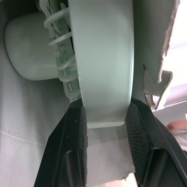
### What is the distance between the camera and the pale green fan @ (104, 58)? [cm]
About 6.7 cm.

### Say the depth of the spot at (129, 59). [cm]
About 6.8 cm.

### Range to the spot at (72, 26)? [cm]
About 6.3 cm.

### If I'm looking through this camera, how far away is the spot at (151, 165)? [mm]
About 61 mm.

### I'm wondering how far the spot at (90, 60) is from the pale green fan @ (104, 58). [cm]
About 0.7 cm.

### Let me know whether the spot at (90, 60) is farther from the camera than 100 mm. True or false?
False.

